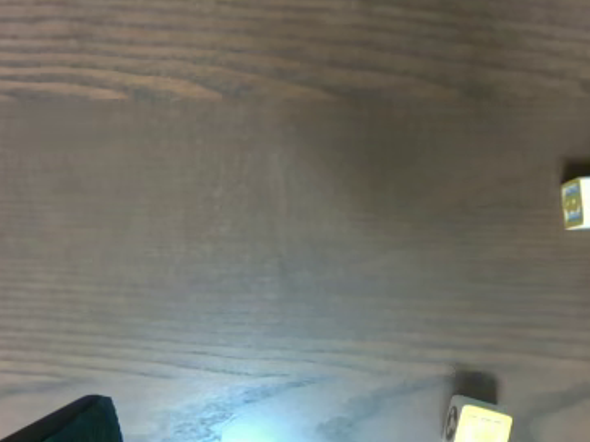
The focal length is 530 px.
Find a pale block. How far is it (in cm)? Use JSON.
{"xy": [478, 425], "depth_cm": 30.3}
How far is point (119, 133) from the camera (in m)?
0.342
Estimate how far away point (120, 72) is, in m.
0.346
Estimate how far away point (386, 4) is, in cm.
35.6
